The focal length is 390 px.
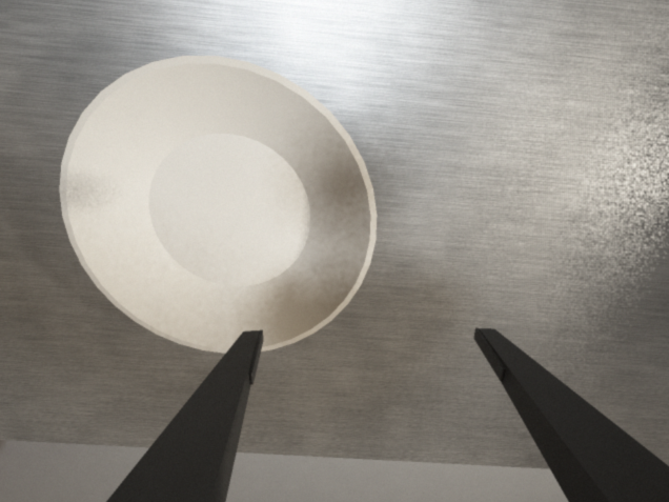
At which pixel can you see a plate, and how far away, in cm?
(218, 203), 20.6 cm

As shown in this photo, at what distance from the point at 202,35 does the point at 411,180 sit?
0.395 ft

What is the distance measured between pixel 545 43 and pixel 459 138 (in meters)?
0.054

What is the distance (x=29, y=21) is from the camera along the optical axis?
0.175 meters

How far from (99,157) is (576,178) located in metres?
0.238

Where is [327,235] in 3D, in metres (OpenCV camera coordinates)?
(-0.004, -0.008, 0.208)

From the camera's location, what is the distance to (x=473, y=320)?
24.2 centimetres

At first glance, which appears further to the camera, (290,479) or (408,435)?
(290,479)

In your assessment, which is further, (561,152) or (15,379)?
(15,379)

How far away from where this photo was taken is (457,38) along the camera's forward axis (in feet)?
0.588

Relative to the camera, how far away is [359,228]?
7.73 inches

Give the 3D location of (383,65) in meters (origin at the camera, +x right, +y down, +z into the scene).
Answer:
(0.023, -0.086, 0.184)

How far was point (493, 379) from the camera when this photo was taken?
26.1 cm

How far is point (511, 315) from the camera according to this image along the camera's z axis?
0.790ft

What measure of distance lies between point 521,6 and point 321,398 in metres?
0.246

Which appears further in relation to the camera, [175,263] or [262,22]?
[175,263]

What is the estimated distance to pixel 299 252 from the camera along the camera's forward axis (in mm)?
218

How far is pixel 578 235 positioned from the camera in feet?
0.719
